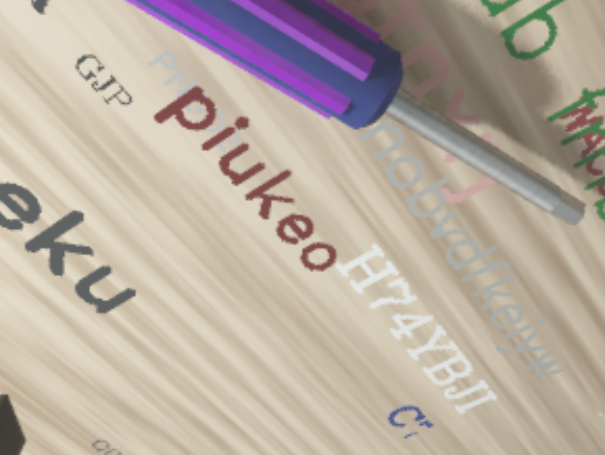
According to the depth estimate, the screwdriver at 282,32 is 19.4 centimeters from the camera.
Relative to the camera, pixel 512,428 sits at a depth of 30.2 centimeters.
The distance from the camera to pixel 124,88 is 22.9 centimeters.
